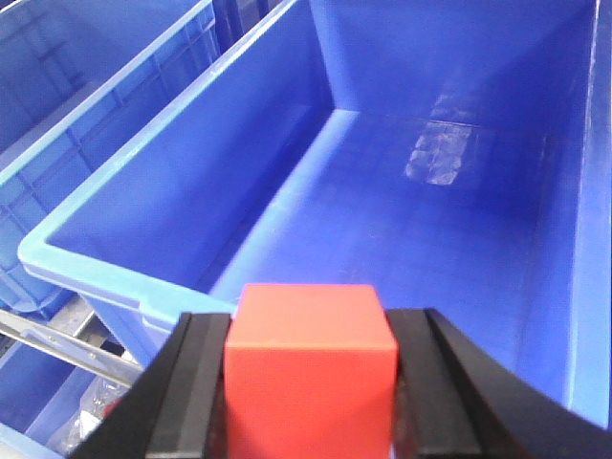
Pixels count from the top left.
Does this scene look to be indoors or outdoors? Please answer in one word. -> Indoors
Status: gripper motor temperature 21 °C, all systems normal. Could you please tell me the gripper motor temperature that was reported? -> 21 °C
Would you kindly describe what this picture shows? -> A dark gripper holds a red block in front of an empty blue bin, with another blue container at the upper left.
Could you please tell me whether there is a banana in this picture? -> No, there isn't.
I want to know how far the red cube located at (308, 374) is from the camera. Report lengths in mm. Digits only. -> 91
